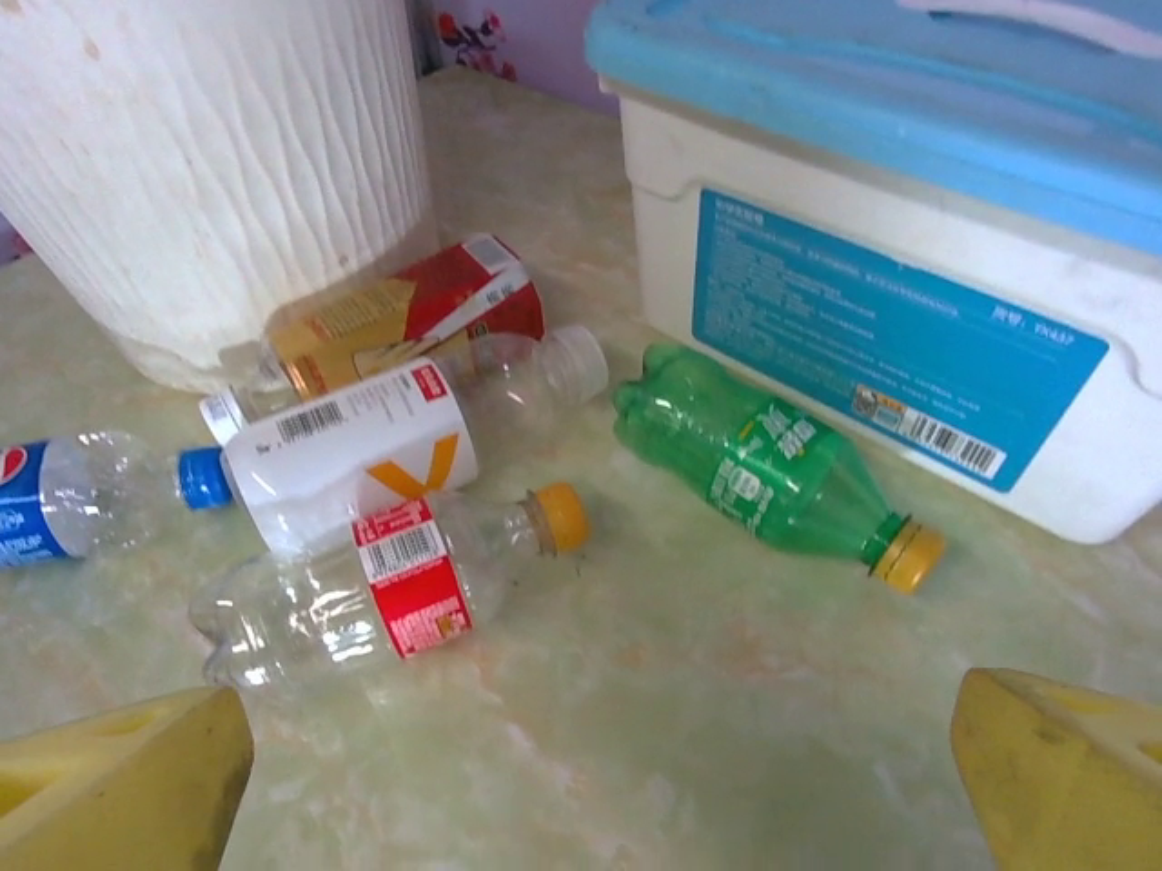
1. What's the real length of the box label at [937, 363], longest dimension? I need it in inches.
Approx. 7.1 inches.
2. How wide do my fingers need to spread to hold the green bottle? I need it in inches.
Approx. 2.2 inches.
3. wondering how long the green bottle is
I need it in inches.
Approx. 5.9 inches.
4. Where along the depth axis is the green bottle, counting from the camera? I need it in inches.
Approx. 11.9 inches.
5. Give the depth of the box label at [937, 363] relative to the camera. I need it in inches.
Approx. 12.3 inches.
